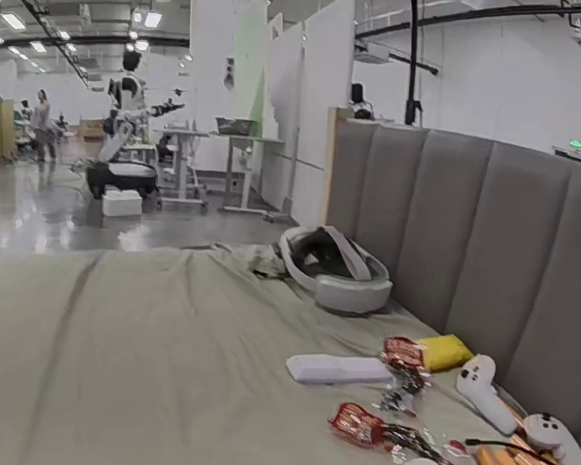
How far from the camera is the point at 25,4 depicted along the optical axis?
561.6cm

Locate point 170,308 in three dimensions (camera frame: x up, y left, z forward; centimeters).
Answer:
(-12.4, 19.6, 64.0)

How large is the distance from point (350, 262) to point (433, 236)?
165 mm

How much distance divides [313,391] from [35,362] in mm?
361

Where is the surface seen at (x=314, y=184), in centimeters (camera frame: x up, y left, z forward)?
(36.2, -18.7, 313.7)

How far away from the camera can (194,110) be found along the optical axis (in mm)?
5568

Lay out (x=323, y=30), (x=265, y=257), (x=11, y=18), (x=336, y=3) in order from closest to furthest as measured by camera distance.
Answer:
(x=265, y=257) → (x=336, y=3) → (x=323, y=30) → (x=11, y=18)

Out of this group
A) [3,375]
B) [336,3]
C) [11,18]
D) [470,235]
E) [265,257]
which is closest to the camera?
[3,375]

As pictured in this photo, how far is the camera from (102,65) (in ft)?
20.481

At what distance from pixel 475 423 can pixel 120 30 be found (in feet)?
25.823

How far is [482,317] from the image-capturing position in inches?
24.88

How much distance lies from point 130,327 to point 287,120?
338.5 centimetres

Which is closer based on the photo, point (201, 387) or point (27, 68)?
point (201, 387)

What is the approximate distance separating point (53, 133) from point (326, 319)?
659.2 centimetres

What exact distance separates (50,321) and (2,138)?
22.251 feet

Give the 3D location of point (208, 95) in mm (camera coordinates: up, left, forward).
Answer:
(1967, 1039, 5591)

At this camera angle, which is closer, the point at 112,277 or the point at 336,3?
the point at 112,277

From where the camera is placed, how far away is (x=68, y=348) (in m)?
0.462

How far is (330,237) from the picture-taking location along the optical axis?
2.855ft

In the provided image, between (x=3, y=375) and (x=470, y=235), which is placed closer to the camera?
(x=3, y=375)

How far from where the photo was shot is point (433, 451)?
16.17 inches

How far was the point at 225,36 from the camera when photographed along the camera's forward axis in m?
5.570

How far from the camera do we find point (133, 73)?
3.734 m
